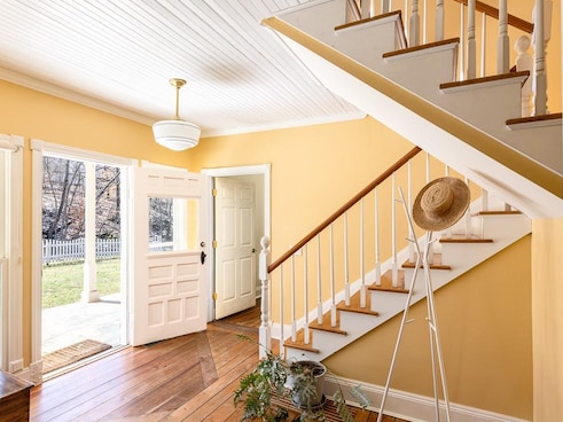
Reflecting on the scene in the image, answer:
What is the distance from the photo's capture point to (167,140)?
2.84m

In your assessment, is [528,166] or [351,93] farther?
[351,93]

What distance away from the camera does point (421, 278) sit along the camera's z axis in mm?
2276

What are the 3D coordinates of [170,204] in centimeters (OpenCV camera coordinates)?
(-144, -8, 412)

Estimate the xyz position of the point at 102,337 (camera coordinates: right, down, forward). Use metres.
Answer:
(-2.19, 1.55, 3.82)

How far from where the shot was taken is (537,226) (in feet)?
6.39

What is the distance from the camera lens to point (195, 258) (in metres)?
4.03

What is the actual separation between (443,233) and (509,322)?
714 millimetres

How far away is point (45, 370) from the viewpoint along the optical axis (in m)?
2.90

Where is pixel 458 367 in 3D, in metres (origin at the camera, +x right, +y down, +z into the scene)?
(1.21, 1.08, 2.19)

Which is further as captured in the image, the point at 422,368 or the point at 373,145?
the point at 373,145

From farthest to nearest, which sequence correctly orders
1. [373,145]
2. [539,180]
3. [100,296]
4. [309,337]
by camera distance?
[100,296]
[373,145]
[309,337]
[539,180]

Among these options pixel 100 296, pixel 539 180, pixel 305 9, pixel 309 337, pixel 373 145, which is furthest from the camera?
pixel 100 296

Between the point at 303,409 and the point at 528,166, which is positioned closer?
the point at 528,166

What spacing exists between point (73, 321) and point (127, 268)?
171cm

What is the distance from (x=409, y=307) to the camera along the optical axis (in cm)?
231

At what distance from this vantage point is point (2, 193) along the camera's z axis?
266 cm

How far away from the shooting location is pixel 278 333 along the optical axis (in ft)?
12.7

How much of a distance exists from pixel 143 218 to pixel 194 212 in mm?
895

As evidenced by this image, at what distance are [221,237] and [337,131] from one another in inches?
86.4

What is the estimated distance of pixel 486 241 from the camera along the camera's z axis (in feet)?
6.94

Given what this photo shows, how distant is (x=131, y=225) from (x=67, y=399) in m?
1.69

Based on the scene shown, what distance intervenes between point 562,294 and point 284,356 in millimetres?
1943
